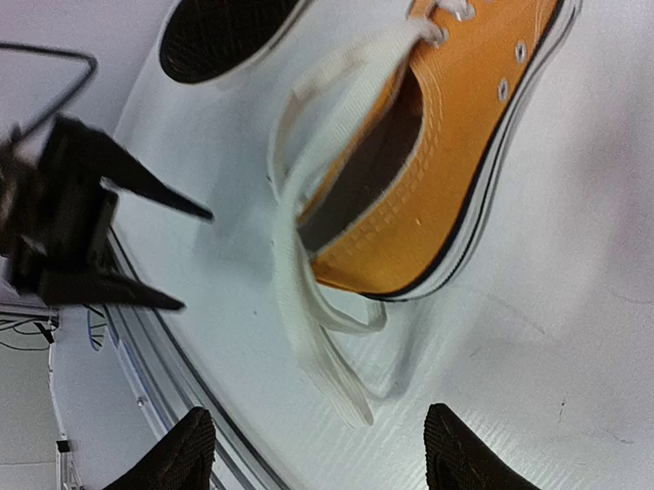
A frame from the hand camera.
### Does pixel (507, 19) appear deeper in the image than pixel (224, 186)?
no

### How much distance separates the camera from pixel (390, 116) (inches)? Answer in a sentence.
The camera sees pixel (390, 116) at a depth of 4.5 inches.

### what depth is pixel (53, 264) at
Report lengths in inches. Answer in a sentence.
From where the picture was taken, pixel (53, 264) is about 6.1 inches away.

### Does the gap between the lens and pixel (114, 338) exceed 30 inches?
no

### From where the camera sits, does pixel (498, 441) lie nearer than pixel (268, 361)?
yes

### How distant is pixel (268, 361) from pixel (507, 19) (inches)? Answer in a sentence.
The Euclidean distance from pixel (507, 19) to pixel (268, 361) measures 8.7 inches.

